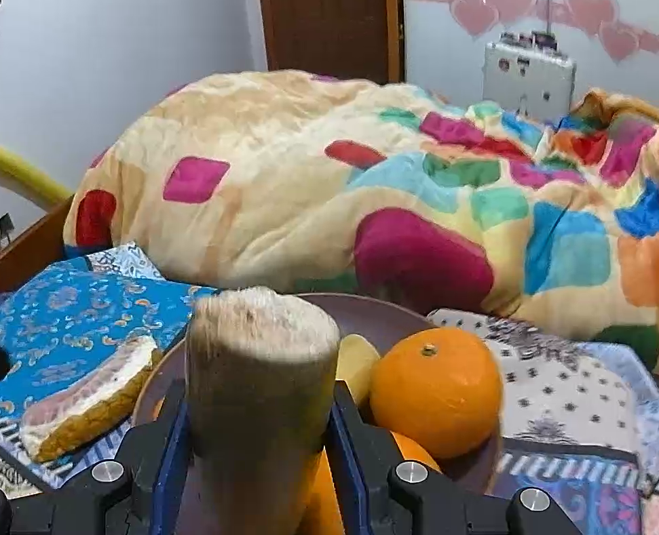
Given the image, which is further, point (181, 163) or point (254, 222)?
point (181, 163)

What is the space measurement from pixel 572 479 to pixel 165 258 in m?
0.508

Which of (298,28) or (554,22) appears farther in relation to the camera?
(298,28)

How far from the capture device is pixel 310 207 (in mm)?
507

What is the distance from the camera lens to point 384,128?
0.721 metres

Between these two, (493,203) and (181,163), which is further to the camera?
(181,163)

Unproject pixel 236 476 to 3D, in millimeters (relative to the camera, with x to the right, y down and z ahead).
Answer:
(-21, 51, 92)

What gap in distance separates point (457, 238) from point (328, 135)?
1.023ft

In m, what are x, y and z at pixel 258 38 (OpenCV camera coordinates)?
(-0.399, -1.497, 2.425)

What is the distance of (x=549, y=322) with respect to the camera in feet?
1.347

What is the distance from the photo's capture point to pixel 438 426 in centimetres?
16.7

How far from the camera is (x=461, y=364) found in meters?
0.176

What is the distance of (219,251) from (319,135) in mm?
272

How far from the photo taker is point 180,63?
180.7 cm

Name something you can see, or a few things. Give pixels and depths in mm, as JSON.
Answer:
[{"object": "thick yellowish cut stalk", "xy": [260, 426], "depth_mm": 84}]

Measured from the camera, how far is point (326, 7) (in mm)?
2192

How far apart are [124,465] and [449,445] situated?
0.144 m

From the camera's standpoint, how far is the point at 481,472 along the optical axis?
173mm
